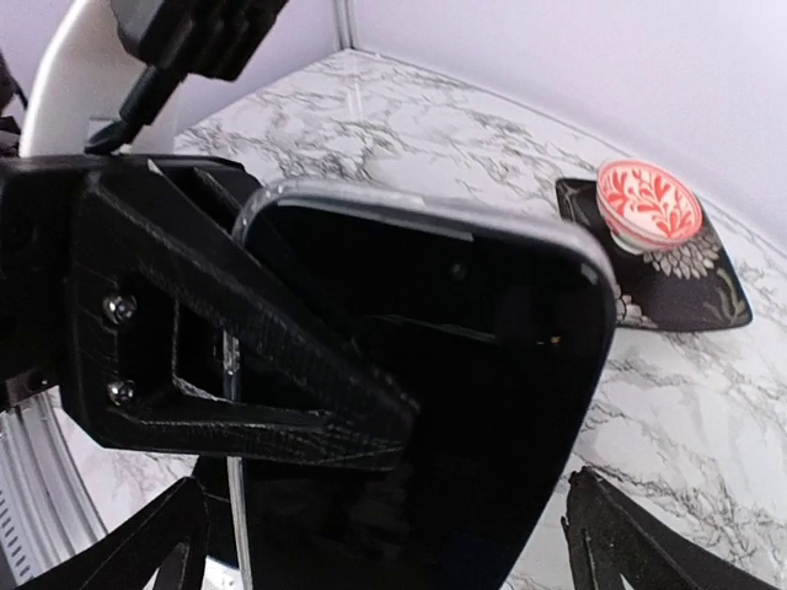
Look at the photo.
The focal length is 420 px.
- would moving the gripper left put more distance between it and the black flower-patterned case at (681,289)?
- yes
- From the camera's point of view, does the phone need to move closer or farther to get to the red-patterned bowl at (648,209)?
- farther
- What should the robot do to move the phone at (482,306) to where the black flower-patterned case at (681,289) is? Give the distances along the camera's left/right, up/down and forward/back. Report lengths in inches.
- right 10.9 inches, then up 0.2 inches, then forward 10.8 inches
